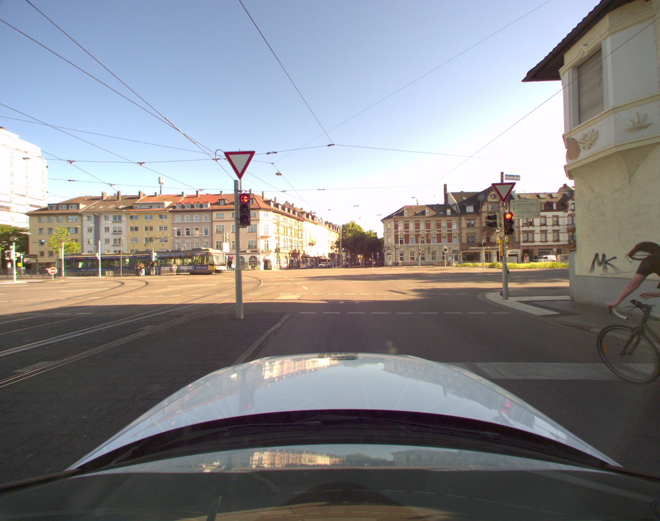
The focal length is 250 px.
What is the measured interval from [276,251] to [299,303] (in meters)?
52.3

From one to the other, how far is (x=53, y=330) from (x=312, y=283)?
1105 cm

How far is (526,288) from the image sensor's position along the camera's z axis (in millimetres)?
11502

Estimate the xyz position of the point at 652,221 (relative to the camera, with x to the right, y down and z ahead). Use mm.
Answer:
(7358, -850, 5721)

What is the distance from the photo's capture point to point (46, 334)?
199 inches

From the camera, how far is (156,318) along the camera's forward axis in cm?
648

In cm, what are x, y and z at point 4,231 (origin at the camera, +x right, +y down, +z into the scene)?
(-8798, -731, 6584)

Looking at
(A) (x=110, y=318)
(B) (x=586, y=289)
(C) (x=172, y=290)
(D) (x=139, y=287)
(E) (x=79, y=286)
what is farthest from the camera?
(E) (x=79, y=286)

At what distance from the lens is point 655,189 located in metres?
5.63

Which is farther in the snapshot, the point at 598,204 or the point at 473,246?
the point at 473,246

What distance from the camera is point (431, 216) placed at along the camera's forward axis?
5680 centimetres

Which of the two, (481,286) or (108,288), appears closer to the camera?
(481,286)

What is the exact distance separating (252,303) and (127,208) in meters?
70.3

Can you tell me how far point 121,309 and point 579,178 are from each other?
14.5 meters

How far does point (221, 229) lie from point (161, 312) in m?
56.0

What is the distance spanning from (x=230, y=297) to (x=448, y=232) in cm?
5670

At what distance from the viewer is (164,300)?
9.59 meters

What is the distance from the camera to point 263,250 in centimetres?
5811

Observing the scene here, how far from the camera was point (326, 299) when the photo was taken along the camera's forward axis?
9.31 meters

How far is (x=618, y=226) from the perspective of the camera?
6420mm

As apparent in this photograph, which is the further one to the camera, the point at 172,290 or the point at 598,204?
the point at 172,290

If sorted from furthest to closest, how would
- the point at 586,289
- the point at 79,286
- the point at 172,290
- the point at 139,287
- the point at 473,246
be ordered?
1. the point at 473,246
2. the point at 79,286
3. the point at 139,287
4. the point at 172,290
5. the point at 586,289

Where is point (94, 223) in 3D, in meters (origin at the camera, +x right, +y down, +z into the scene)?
(-56.86, -8.34, 58.47)
